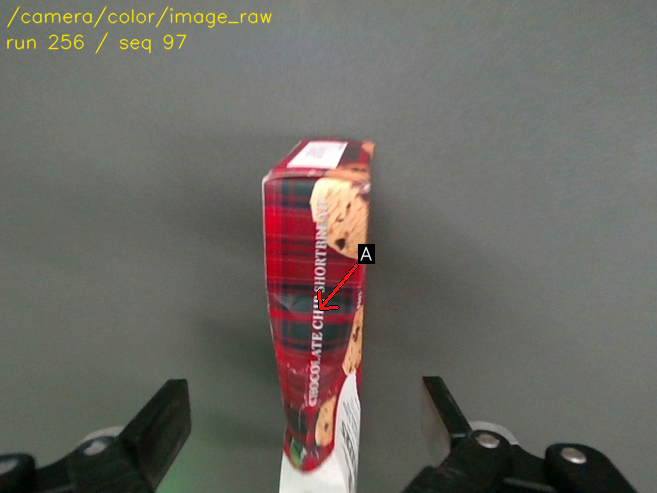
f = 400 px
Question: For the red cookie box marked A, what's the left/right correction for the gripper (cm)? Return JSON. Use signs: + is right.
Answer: {"right_cm": 0.8}

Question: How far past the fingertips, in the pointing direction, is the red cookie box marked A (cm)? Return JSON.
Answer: {"estimate_cm": 0.8}

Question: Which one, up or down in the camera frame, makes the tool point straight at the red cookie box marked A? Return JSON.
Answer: {"estimate": "up"}

